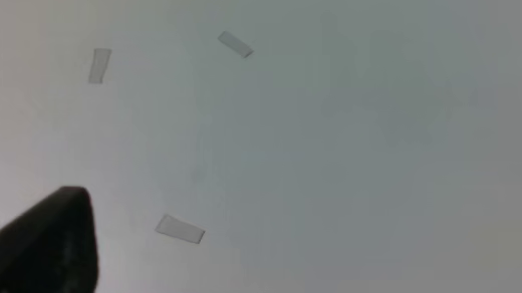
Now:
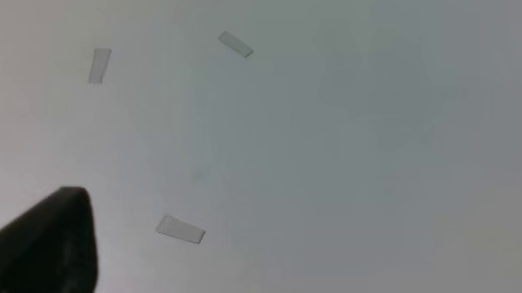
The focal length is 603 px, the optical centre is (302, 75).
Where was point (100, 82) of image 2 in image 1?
[100, 82]
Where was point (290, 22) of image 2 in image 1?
[290, 22]
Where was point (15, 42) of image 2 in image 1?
[14, 42]
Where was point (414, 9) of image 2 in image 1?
[414, 9]
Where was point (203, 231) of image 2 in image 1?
[202, 231]
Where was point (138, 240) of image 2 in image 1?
[137, 240]
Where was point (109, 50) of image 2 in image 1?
[109, 50]
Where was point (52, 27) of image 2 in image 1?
[51, 27]
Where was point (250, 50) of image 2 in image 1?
[250, 50]
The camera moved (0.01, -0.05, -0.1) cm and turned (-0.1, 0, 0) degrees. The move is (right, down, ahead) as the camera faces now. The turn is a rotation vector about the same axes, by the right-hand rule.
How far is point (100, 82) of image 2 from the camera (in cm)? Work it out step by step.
In image 1: (100, 82)
Lens distortion: small
With the camera's turn undone = (100, 82) rotated by (0.1, 0, 0) degrees = (100, 81)
Parallax in y = 81 − 82 = -1 px, too small to triangulate
Depth by eye ≈ 44.2 cm
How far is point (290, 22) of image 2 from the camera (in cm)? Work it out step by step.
In image 1: (290, 22)
Lens distortion: small
With the camera's turn undone = (290, 22) rotated by (0.1, 0, 0) degrees = (290, 21)
Parallax in y = 21 − 22 = -1 px, too small to triangulate
Depth by eye ≈ 45.6 cm
